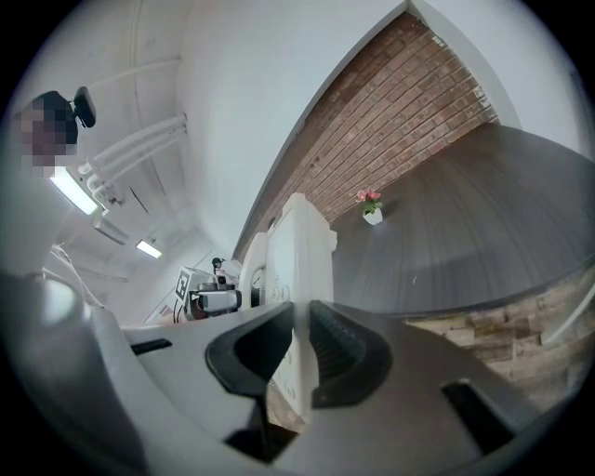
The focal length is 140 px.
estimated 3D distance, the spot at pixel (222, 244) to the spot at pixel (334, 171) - 364.7 cm
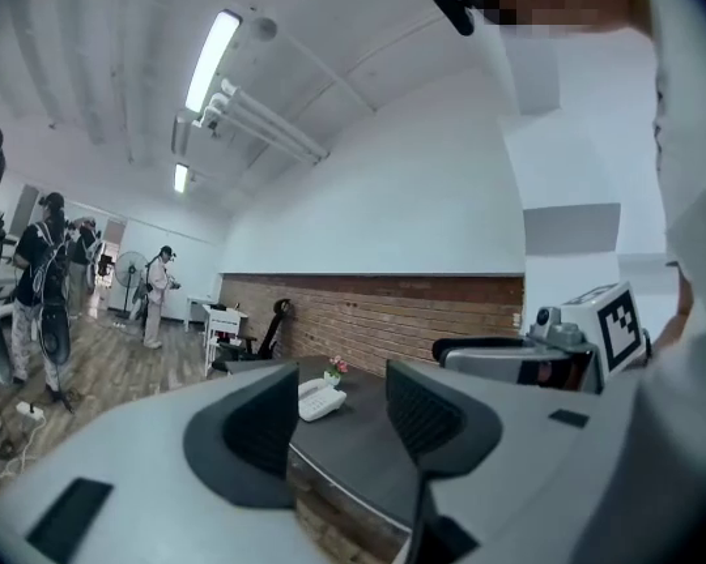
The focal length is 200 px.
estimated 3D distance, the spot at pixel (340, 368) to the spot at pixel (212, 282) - 456.1 cm
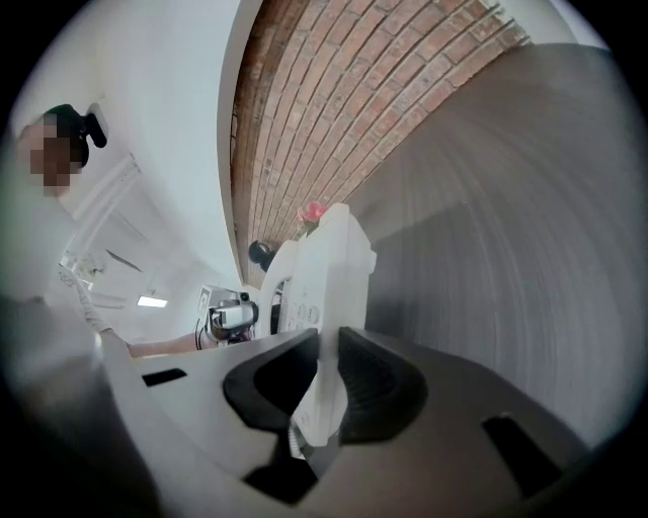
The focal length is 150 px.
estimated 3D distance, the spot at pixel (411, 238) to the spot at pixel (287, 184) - 76.4 cm
